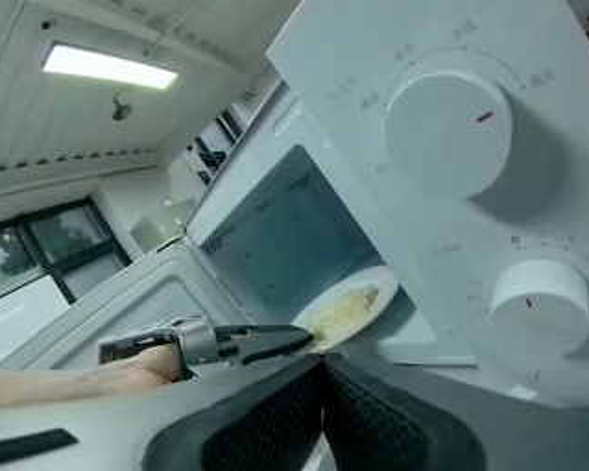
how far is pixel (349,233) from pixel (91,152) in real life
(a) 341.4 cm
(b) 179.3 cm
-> a
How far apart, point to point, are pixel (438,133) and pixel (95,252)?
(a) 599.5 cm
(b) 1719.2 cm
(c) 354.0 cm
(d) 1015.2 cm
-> c
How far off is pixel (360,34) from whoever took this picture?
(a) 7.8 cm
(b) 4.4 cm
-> a
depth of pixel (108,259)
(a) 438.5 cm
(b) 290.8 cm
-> b
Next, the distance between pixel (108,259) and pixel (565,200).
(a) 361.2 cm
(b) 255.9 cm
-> a
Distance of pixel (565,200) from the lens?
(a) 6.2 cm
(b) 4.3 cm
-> a
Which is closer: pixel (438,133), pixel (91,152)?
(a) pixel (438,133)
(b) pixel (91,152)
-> a
